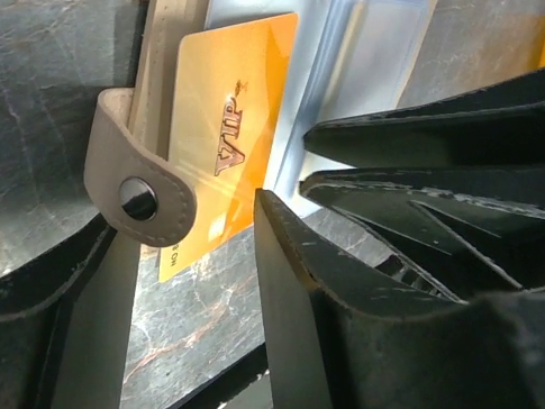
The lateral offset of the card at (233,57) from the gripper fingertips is 11 mm to the right.
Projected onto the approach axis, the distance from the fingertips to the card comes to 30 mm.
